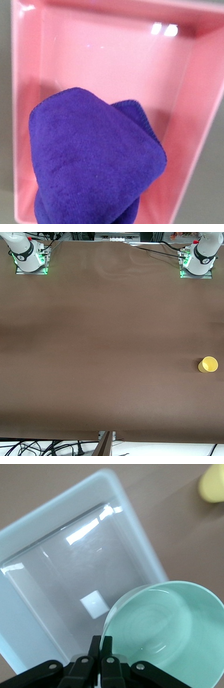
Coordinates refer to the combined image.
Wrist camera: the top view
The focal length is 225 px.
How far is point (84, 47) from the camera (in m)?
0.328
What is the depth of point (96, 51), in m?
0.330
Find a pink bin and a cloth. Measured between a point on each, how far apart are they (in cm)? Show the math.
Pink bin: at (201, 139), depth: about 28.3 cm
Cloth: at (91, 168), depth: about 15.9 cm
Gap in the image plane: about 14.4 cm
Depth gap = 28.3 - 15.9 = 12.4 cm
Distance = sqrt(gap in the image plane^2 + depth gap^2) = sqrt(14.4^2 + 12.4^2) = 19.0 cm
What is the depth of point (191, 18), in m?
0.272
